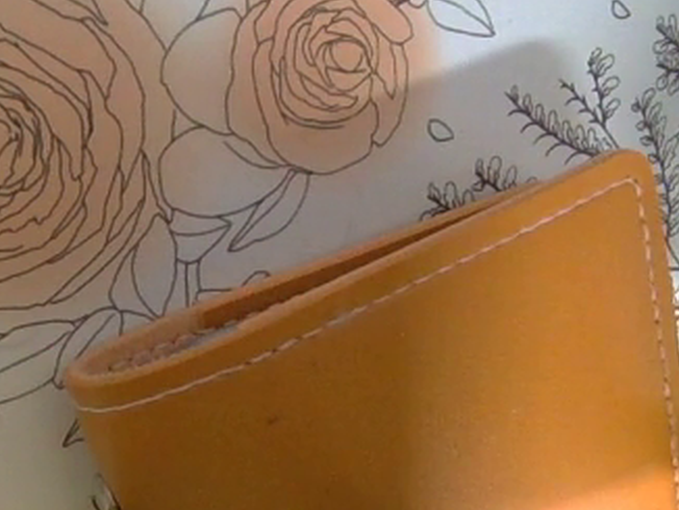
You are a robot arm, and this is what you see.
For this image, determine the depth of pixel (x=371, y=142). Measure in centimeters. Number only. 10.9
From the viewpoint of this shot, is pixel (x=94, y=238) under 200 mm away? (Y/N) Y
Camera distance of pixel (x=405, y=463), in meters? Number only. 0.095
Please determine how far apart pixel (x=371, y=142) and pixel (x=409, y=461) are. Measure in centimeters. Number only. 4.1
